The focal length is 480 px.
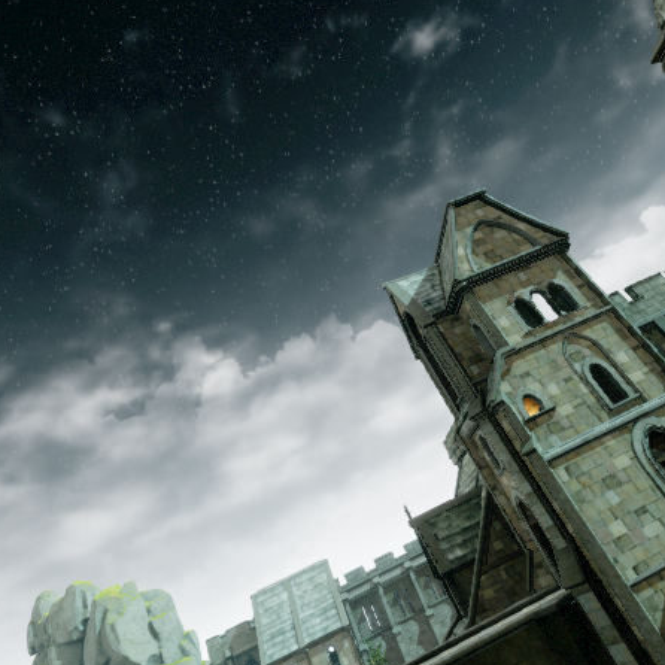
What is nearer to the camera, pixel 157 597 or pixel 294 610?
pixel 294 610

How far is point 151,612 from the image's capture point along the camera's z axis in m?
51.8

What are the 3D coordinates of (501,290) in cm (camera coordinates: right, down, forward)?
(844, -232, 2402)

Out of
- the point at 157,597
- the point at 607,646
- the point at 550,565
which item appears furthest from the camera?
the point at 157,597

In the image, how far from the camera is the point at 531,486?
21.8 metres

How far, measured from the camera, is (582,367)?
72.5 feet

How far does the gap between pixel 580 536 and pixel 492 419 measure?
5674mm

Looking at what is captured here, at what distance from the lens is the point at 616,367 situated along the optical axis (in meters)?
22.0

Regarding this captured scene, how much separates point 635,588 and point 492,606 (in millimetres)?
10683

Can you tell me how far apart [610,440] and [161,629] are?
48.1 m

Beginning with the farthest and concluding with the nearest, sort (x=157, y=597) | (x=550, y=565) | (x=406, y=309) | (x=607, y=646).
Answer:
1. (x=157, y=597)
2. (x=406, y=309)
3. (x=550, y=565)
4. (x=607, y=646)

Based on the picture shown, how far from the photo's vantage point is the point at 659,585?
18187 mm

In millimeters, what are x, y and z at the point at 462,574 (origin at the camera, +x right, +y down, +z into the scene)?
(7212, 13123, 28568)

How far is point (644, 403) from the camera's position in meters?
21.1

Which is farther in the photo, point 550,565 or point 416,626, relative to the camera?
point 416,626

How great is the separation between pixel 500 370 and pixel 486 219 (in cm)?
865

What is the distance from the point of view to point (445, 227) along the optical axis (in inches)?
1075

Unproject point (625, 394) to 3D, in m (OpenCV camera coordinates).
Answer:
(12.64, 2.45, 21.54)

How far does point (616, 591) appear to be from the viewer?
719 inches

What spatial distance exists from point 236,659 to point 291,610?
7.68 meters

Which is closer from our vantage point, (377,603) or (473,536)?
(473,536)

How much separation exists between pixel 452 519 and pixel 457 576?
3.04 meters

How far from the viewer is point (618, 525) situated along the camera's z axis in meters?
19.0
